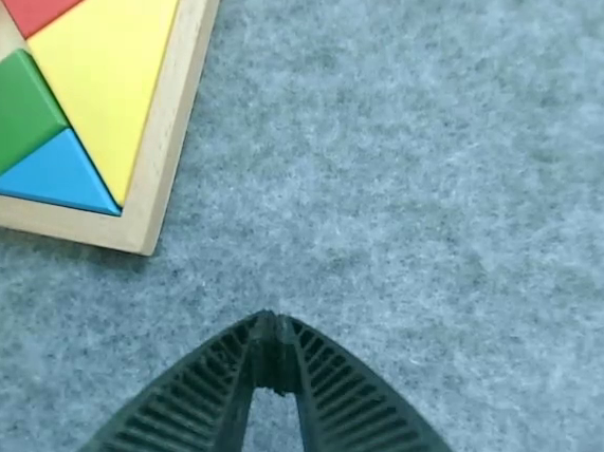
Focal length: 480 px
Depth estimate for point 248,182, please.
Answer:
15.0 cm.
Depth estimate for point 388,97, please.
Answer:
14.8 cm.
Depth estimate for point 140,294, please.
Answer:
14.8 cm.
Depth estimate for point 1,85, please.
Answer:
15.8 cm.
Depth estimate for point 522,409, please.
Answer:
12.7 cm.
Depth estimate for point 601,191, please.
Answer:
13.4 cm.
